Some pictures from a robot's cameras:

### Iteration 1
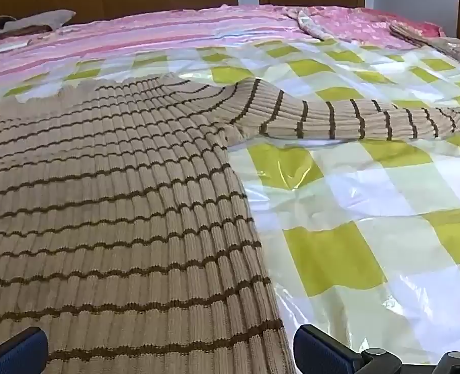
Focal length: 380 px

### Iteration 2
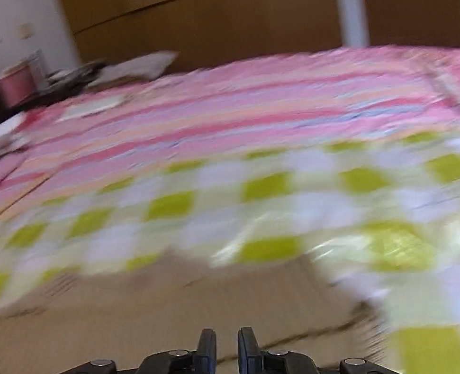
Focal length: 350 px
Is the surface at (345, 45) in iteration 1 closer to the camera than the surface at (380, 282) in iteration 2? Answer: Nope
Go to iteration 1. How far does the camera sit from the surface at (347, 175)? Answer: Around 291 millimeters
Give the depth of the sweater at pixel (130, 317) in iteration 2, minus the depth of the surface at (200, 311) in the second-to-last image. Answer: 74 millimeters
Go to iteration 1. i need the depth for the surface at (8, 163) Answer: Around 296 millimeters
